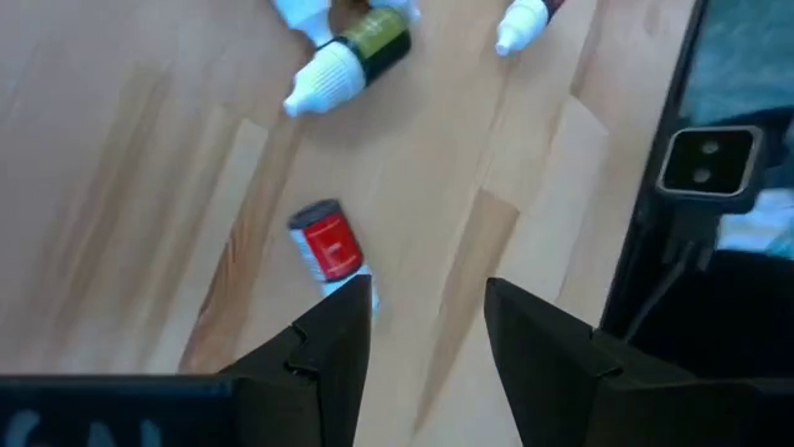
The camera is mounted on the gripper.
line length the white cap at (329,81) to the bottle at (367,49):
17 mm
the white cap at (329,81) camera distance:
131 mm
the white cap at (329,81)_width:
17 mm
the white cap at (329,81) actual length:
28 mm
